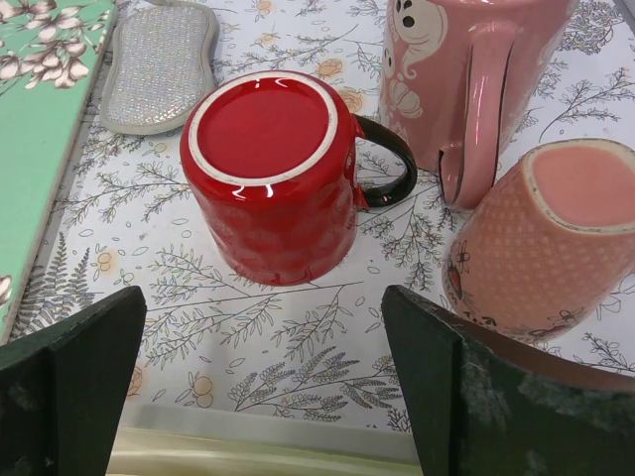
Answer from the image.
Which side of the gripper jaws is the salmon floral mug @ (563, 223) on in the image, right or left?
Right.
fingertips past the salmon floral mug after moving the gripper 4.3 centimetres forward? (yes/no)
Yes.
